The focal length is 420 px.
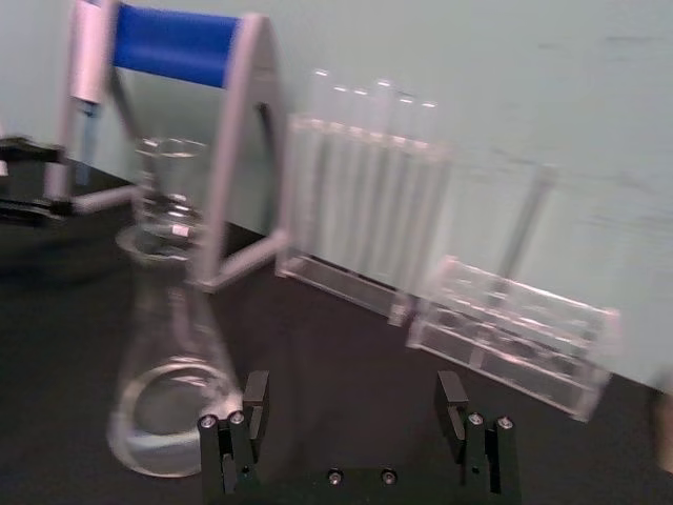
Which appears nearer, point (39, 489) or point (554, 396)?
point (39, 489)

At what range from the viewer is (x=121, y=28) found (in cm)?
46.9

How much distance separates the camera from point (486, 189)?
0.41 meters

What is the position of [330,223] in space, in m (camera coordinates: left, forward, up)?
(0.004, 0.527, 0.037)

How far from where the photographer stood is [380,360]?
38.2 centimetres

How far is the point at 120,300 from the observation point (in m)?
0.41

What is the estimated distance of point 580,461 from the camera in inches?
12.22

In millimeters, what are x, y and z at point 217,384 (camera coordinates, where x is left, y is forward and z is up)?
(78, 276, -88)

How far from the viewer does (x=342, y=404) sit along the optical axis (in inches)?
13.01

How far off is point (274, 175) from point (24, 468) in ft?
1.18

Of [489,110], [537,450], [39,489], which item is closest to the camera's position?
[39,489]

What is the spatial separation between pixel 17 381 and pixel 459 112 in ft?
1.45

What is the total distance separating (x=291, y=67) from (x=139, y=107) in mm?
301

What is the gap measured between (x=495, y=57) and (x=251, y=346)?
0.34 meters

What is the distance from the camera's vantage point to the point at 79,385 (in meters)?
0.31

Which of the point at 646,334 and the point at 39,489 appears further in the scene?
the point at 646,334

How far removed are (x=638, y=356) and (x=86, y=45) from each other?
66.2 cm

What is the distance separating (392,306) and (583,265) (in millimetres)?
190

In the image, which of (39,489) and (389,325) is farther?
(389,325)

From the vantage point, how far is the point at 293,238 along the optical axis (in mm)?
492

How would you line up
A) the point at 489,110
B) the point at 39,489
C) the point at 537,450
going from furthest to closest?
the point at 489,110 → the point at 537,450 → the point at 39,489

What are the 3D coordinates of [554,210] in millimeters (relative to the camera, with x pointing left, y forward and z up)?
(-207, 386, 39)

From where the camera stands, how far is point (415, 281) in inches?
19.30
